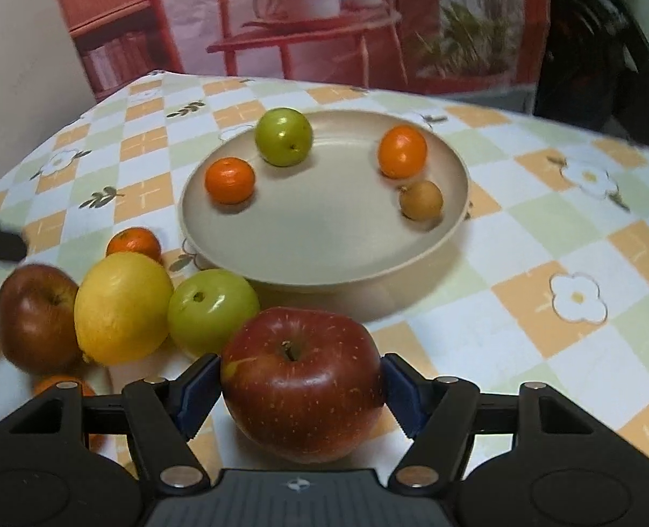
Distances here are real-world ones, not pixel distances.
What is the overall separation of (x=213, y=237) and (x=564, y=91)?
1.277 metres

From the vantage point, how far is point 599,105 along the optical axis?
0.939m

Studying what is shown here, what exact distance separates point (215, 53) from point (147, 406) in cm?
87.7

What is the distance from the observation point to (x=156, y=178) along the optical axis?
33.7 cm

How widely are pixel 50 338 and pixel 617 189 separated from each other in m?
0.422

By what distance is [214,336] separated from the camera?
0.178m

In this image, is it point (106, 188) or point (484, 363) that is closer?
point (484, 363)

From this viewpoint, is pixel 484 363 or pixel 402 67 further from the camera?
pixel 402 67

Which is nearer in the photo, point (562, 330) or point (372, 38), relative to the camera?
point (562, 330)

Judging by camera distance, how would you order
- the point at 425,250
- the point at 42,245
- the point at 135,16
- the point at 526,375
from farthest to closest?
the point at 135,16 → the point at 42,245 → the point at 425,250 → the point at 526,375

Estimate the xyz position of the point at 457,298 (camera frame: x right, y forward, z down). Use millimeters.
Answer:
(76, 218, 20)

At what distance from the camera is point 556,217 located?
0.255 meters

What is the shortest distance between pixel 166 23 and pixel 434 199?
2.457 ft

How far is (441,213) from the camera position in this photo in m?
0.252

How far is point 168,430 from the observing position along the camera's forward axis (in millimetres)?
69

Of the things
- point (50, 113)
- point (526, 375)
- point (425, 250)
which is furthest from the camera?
point (50, 113)

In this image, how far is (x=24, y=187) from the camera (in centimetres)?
37.1

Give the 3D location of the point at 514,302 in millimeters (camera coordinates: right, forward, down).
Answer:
(109, 211, 22)

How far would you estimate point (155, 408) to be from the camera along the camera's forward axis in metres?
0.077

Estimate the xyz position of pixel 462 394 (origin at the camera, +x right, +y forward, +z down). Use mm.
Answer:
(33, 87, 30)

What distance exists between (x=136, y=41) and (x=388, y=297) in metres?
0.792

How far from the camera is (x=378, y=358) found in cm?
13.1

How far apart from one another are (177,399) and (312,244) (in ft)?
0.558
